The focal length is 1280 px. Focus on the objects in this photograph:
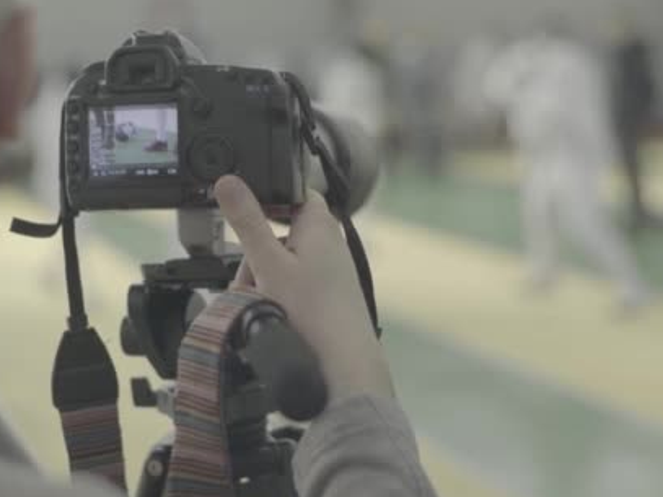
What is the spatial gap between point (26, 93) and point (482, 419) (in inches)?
170

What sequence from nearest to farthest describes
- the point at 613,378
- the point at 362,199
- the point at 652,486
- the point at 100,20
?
1. the point at 362,199
2. the point at 652,486
3. the point at 613,378
4. the point at 100,20

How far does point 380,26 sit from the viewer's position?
1584 cm

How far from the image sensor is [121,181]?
110 cm

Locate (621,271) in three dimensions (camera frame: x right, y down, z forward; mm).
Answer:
(1526, 120, 6832)

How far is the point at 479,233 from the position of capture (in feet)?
32.9

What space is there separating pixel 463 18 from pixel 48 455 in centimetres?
1754

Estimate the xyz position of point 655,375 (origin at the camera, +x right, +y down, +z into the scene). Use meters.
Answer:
(1.37, 0.54, 5.51)

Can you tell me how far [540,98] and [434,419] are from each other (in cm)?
277

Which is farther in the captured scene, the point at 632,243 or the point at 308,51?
the point at 308,51

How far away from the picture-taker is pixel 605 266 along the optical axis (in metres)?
7.81

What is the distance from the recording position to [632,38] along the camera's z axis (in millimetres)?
9935

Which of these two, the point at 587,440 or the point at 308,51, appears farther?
the point at 308,51

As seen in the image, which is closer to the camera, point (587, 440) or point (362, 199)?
point (362, 199)

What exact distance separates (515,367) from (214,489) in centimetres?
471

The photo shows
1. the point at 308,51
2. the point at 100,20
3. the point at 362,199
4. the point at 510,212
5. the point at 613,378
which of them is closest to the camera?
the point at 362,199

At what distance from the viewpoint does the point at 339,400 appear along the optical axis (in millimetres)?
876

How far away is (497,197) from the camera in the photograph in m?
12.9

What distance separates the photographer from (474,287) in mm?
7634

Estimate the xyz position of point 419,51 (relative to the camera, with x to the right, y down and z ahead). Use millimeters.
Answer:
(1111, -2494, 16283)

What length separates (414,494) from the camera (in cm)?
86

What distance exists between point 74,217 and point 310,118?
230 mm

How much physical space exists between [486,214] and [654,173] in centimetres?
342
